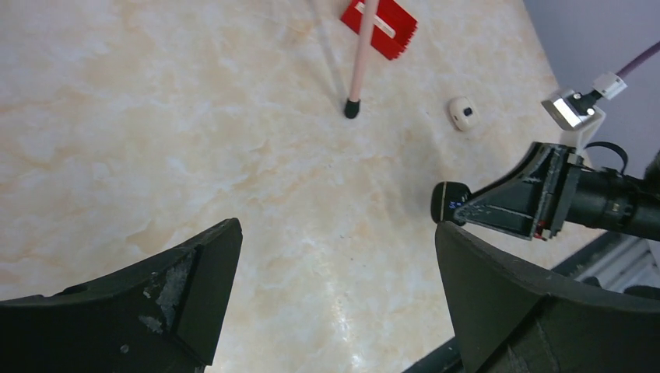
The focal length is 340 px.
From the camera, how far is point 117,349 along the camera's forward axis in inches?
2.69

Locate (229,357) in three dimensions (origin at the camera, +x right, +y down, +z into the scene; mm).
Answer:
(-104, 168, 330)

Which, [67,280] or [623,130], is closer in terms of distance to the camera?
[67,280]

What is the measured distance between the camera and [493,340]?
9.3 centimetres

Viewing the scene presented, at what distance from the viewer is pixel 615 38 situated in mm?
638

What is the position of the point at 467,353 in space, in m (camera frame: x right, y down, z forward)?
(0.044, 0.056, 0.112)

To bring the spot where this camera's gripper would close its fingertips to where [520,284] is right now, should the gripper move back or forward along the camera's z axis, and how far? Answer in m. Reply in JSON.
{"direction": "back", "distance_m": 0.069}

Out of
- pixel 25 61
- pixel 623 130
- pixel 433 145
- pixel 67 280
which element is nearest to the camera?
pixel 67 280

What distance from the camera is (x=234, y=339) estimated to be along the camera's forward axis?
13.18 inches

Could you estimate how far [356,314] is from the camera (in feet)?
1.294

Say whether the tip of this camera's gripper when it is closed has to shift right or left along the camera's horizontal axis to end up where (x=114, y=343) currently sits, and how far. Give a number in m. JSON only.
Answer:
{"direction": "left", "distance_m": 0.045}

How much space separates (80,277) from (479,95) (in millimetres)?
598

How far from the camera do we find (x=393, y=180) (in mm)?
458

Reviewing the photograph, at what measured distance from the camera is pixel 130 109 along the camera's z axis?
34.1 cm

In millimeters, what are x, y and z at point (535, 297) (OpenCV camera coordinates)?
(43, 24, 72)

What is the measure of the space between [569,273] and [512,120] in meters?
0.281

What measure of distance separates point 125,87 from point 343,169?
0.837 feet

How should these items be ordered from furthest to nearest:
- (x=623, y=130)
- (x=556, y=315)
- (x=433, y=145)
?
(x=623, y=130) > (x=433, y=145) > (x=556, y=315)

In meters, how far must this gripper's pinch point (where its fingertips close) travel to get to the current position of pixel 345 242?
0.263

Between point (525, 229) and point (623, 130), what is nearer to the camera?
point (525, 229)

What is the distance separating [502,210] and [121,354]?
0.364m

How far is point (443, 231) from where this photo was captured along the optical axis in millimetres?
138

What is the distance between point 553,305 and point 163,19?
0.443m

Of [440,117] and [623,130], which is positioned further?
[623,130]

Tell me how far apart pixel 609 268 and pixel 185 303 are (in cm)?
76.9

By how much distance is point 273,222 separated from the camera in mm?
377

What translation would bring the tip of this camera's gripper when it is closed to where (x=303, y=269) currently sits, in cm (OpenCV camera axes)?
(-3.6, 7.4, 23.0)
